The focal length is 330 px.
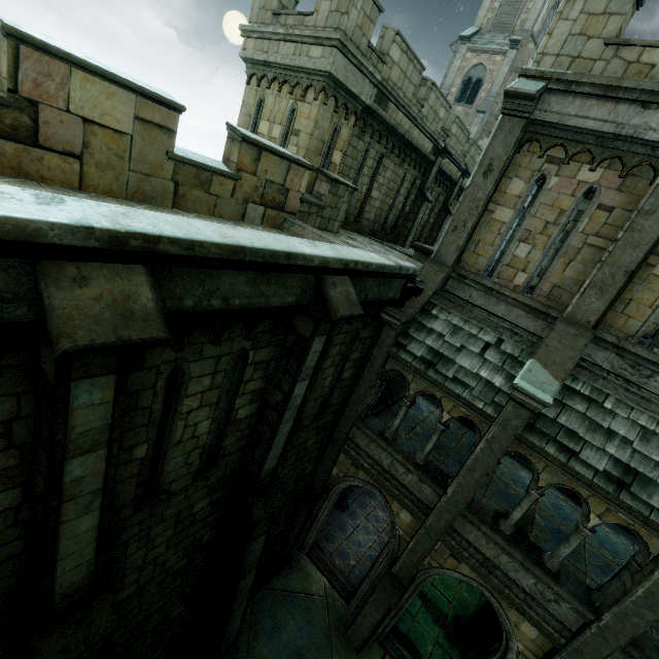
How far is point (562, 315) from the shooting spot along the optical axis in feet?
23.0

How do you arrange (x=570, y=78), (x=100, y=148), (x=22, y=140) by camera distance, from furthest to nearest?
1. (x=570, y=78)
2. (x=100, y=148)
3. (x=22, y=140)

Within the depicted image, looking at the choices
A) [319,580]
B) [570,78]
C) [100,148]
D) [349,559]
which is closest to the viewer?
[100,148]

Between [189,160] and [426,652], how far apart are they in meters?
15.0

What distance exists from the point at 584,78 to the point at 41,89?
915 cm

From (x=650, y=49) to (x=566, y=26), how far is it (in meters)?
1.59

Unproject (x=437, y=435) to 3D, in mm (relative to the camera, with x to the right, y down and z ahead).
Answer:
(2646, 2595, 8102)

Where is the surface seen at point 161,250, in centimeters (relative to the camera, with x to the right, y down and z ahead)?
(-146, -68, 285)

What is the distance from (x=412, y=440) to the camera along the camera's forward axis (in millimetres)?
10859

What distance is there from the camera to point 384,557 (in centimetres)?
934

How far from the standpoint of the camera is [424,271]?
839cm

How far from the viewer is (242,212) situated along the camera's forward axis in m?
7.82

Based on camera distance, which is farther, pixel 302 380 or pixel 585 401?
pixel 585 401

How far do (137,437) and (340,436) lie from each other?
6075 millimetres

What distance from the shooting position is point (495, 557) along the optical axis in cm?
737

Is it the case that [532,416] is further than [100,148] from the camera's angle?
Yes

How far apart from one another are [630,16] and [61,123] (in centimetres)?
1022

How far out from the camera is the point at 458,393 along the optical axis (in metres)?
7.41

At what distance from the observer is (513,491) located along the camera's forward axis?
1034 centimetres

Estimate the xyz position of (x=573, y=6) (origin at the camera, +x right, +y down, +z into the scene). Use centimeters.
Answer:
(478, -634, 647)

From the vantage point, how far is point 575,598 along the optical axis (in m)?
6.44

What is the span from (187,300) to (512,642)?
10108mm

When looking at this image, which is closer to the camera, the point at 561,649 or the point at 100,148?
the point at 100,148
